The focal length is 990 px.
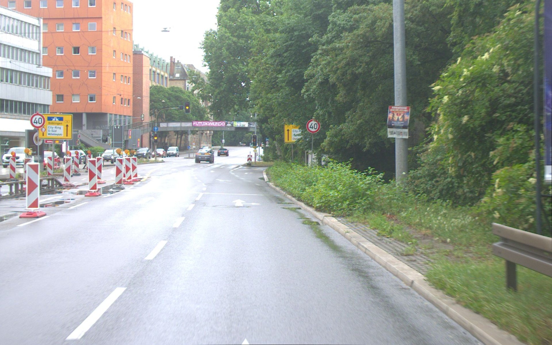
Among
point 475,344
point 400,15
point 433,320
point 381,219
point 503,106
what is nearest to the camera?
point 475,344

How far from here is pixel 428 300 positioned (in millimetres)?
10243

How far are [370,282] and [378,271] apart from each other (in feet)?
3.45

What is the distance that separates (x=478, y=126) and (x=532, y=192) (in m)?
3.06

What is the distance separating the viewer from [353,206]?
2232 cm

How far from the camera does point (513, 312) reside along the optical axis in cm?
824

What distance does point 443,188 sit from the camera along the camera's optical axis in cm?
2406

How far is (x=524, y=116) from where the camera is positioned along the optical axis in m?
18.3

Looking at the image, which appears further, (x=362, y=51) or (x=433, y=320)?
(x=362, y=51)

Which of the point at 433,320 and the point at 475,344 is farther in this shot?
the point at 433,320

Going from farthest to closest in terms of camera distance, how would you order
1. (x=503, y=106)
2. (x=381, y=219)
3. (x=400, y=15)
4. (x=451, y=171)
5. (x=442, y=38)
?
(x=442, y=38) > (x=400, y=15) > (x=451, y=171) > (x=381, y=219) > (x=503, y=106)

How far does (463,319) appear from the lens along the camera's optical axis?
29.2 ft

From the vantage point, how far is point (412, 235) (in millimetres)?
16796

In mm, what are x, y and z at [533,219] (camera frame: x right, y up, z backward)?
(3792, -737, -14421)

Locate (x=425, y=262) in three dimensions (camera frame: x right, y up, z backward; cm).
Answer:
(205, -125, -1331)

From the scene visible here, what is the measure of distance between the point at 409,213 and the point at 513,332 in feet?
42.0

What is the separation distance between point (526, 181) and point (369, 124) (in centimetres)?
1684

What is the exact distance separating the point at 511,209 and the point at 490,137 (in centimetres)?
511

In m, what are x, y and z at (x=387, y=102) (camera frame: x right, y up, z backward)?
(3.57, 2.07, -31.08)

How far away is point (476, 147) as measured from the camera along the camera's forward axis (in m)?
19.6

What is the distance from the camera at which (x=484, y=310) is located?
29.1 feet

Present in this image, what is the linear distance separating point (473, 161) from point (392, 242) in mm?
5094
